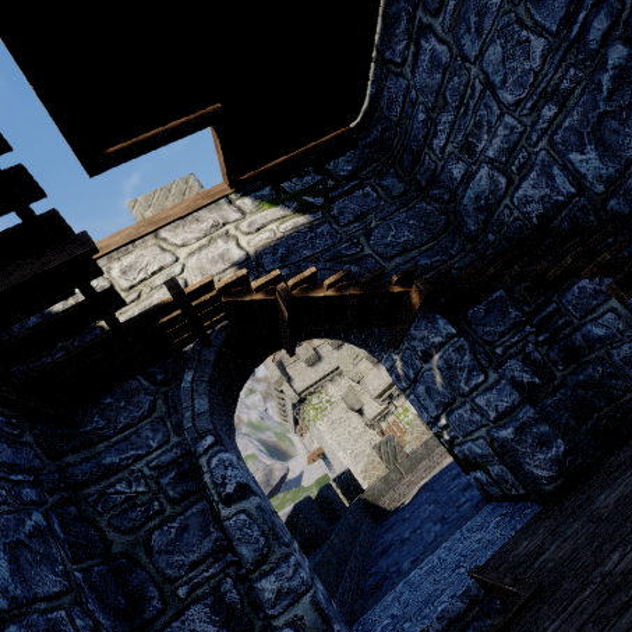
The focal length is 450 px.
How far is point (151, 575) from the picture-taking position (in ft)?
15.3

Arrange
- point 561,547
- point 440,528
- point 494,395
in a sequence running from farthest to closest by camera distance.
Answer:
point 440,528, point 494,395, point 561,547

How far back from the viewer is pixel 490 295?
240 inches

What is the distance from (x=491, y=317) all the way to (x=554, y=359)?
0.99 m

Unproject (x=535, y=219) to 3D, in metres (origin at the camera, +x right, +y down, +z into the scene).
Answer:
(2.65, -1.15, 5.20)

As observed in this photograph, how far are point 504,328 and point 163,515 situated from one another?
4.78 meters

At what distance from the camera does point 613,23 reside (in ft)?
11.5

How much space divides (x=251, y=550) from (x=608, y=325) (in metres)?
4.75

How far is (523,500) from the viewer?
570cm

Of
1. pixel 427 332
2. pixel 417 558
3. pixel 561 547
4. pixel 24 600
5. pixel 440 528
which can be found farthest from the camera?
pixel 440 528

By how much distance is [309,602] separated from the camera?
4.37 meters

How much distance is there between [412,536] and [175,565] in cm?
582

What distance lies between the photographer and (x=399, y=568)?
24.5 feet

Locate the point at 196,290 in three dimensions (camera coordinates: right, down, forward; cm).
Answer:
(-122, -25, 480)

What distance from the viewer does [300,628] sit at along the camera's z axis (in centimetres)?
426

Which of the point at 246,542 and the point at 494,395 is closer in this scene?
the point at 246,542

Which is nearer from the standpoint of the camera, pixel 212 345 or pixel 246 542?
pixel 246 542

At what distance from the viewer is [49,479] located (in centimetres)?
479

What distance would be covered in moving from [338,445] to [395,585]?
33688 mm

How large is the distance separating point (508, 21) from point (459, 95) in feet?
3.36

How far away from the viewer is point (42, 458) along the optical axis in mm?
4908

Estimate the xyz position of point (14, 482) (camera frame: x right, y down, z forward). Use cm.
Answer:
(-270, 152, 426)

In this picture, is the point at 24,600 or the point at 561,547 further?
the point at 561,547
